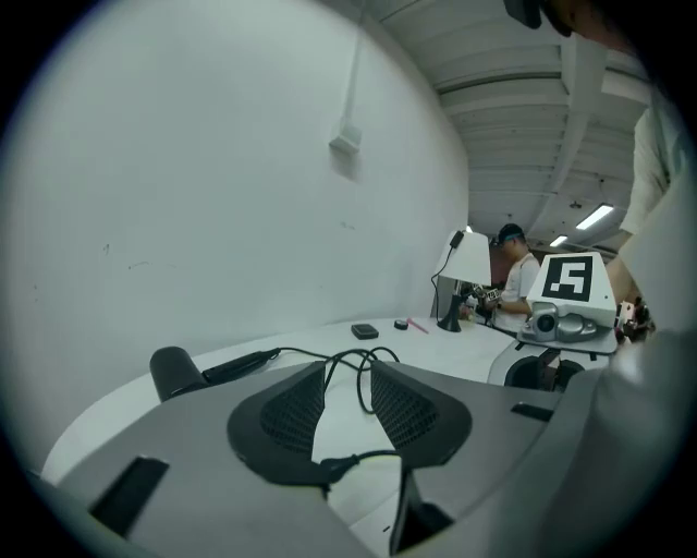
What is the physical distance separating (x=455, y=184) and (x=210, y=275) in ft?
5.758

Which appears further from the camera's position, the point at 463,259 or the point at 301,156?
the point at 463,259

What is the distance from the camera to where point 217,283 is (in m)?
0.289

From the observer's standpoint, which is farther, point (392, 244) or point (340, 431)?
point (392, 244)

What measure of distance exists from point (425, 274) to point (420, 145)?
2.471 ft

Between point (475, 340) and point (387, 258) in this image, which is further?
point (387, 258)

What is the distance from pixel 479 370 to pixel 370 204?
1.949ft

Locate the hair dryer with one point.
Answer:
[173, 370]

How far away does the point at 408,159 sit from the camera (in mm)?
657

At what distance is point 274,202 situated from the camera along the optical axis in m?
0.339

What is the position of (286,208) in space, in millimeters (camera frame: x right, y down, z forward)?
(-148, -171, 361)

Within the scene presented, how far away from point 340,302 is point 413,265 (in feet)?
1.625

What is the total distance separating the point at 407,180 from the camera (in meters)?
0.673

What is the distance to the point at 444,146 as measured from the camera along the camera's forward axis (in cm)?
95.7

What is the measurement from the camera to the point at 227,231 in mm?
285

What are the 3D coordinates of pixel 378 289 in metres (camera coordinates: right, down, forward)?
(0.120, 0.038, 0.656)

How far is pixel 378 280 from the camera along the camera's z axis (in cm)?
64.3

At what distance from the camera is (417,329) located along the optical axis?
548 millimetres
